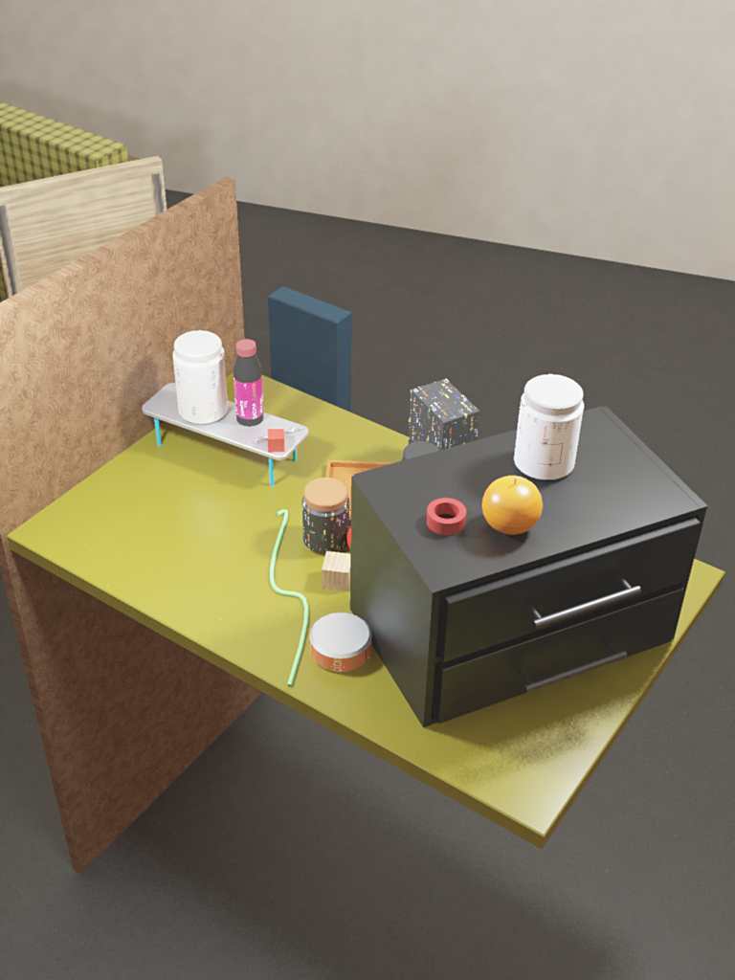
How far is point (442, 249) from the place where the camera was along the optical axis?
173.75 inches

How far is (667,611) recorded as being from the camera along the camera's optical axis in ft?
5.479

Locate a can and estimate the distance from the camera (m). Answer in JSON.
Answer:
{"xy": [341, 642], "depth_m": 1.679}

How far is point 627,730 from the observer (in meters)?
2.752

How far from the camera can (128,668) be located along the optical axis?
91.13 inches

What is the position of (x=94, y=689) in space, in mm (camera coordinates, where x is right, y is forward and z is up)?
(-495, 2245, -362)

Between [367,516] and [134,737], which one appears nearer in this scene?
[367,516]

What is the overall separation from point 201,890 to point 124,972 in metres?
0.213

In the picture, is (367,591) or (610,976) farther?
(610,976)

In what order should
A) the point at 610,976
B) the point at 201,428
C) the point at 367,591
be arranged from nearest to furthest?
the point at 367,591 < the point at 201,428 < the point at 610,976

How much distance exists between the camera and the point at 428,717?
63.13 inches

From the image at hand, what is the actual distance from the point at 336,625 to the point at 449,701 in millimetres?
209

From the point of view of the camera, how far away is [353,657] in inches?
65.67

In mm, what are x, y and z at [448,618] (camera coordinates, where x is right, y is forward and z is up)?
(97, 1479, -154)

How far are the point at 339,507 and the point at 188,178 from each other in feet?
10.421

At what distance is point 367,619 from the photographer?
171.5 centimetres

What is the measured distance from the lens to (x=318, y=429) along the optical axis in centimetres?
210.4

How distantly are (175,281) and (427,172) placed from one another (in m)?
2.556
